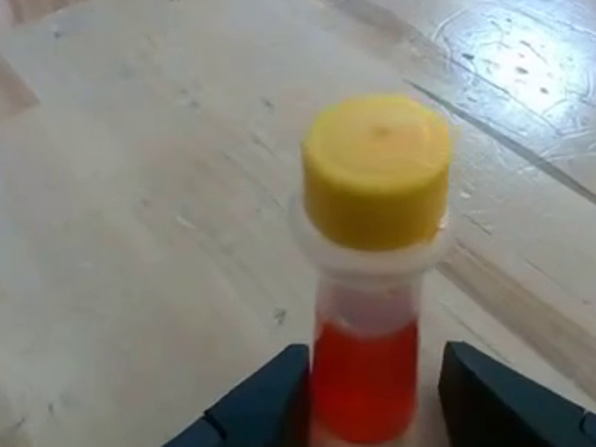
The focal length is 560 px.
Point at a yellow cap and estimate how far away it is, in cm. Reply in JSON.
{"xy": [375, 148], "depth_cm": 8.0}
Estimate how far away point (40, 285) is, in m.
0.110
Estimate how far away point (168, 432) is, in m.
0.093
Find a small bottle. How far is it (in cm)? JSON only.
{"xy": [367, 213], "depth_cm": 7.8}
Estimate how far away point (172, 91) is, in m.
0.143
